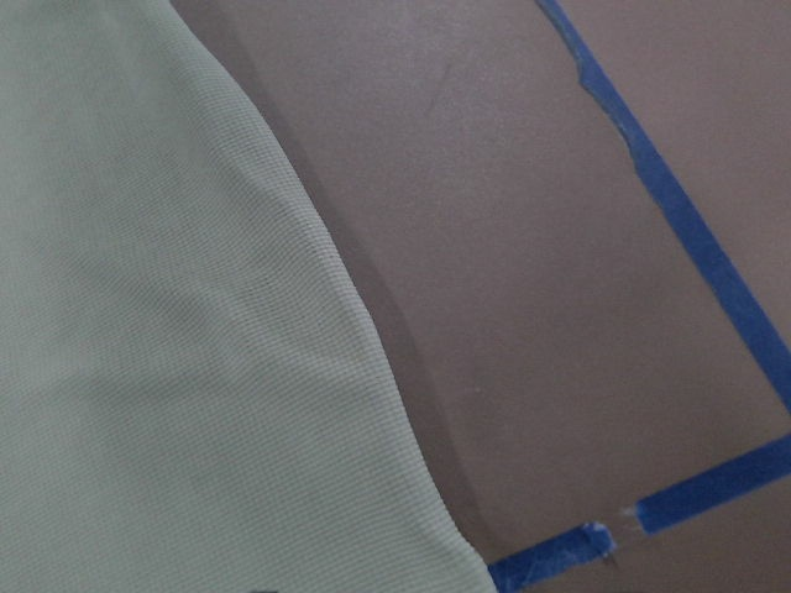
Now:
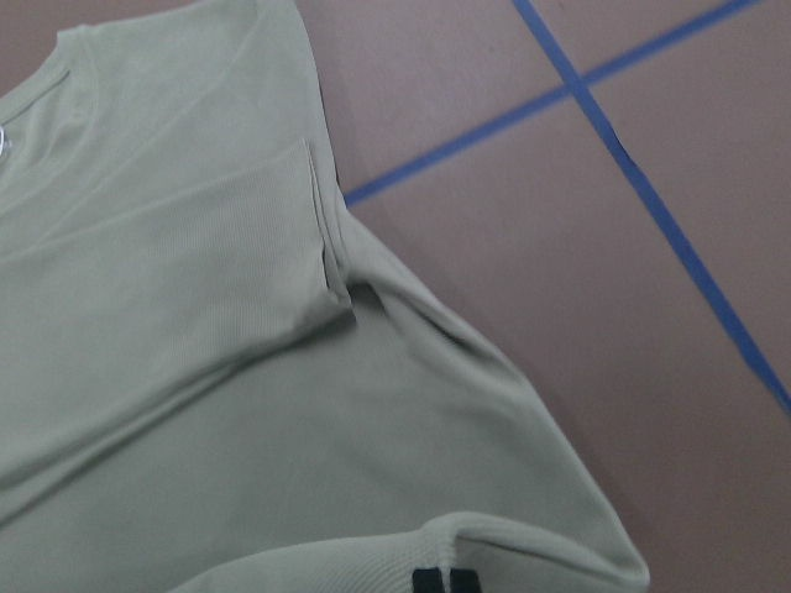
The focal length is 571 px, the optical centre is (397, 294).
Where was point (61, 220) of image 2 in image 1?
out of view
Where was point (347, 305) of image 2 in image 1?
out of view
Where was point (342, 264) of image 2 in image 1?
out of view
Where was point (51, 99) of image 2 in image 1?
out of view
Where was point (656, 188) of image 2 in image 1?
out of view
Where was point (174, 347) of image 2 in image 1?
out of view
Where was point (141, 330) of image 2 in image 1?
out of view
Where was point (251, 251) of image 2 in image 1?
out of view
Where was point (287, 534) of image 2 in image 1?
out of view
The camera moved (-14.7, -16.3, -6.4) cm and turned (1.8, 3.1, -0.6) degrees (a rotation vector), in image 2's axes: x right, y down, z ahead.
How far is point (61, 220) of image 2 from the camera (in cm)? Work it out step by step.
Same point in image 1: out of view, so can't triangulate
Depth by eye ~ 39.9 cm
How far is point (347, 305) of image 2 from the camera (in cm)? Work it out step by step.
Same point in image 1: out of view, so can't triangulate
Depth by eye ~ 34.6 cm
